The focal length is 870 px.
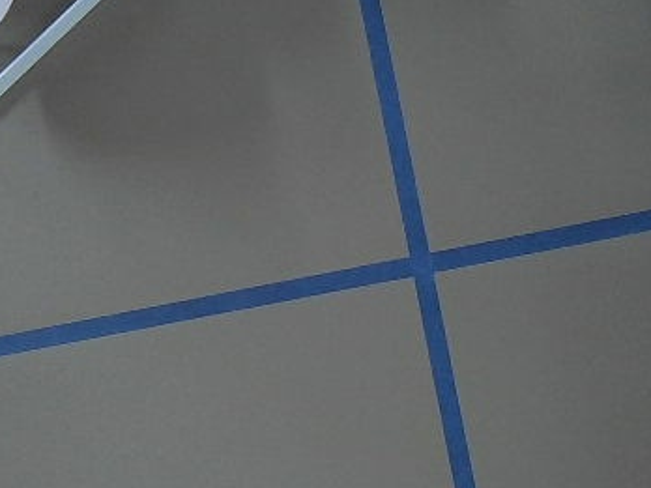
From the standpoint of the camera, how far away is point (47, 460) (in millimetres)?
429

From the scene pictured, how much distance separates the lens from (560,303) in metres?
0.425

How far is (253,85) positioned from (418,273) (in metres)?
0.125

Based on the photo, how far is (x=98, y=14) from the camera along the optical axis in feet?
1.478

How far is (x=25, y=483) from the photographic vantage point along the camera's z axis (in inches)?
16.86

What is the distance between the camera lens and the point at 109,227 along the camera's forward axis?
43.9cm

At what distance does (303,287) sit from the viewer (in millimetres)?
432

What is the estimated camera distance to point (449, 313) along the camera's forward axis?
1.401 ft

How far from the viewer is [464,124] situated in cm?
43.6

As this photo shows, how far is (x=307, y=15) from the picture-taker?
0.445 m

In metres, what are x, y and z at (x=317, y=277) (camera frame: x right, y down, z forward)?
(-0.004, 0.017, 0.432)

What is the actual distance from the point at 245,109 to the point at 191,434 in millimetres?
165

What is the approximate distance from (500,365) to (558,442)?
0.046 meters

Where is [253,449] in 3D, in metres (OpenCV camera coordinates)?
(-0.036, 0.102, 0.425)

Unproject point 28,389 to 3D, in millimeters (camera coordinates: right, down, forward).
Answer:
(-150, 74, 433)

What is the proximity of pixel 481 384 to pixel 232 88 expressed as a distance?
192mm

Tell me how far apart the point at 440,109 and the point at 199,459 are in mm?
211

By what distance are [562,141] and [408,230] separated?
86mm
